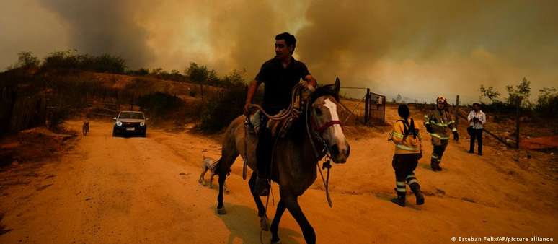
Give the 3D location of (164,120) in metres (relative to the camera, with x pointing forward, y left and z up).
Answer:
(29.19, 12.96, 0.20)

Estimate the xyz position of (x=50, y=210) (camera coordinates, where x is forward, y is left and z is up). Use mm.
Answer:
(4352, 3845, -1483)

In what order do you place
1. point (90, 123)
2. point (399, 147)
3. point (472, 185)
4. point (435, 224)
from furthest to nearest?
point (90, 123) → point (472, 185) → point (399, 147) → point (435, 224)

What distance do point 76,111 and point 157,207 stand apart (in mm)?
36199

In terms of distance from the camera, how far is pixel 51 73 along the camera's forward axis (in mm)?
50156

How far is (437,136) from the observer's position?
27.3 ft

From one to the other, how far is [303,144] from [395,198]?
3844 millimetres

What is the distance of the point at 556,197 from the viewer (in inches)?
260

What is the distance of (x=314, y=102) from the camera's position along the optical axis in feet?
9.59

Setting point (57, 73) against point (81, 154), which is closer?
point (81, 154)

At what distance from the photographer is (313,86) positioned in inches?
124

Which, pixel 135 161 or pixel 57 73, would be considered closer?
pixel 135 161

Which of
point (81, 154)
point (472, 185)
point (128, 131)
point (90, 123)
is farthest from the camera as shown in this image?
point (90, 123)

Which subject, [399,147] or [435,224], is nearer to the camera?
[435,224]

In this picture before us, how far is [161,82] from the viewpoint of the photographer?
1893 inches

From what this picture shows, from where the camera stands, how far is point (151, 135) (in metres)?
18.5

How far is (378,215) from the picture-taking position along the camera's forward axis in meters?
5.04

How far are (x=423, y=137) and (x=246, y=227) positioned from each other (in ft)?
43.0

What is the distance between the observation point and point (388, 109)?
32.3m

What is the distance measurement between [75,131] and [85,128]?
1.77 metres

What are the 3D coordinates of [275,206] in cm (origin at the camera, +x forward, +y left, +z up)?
(537, 7, -176)

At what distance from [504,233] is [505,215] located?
4.04 feet

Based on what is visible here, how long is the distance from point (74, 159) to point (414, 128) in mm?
10073
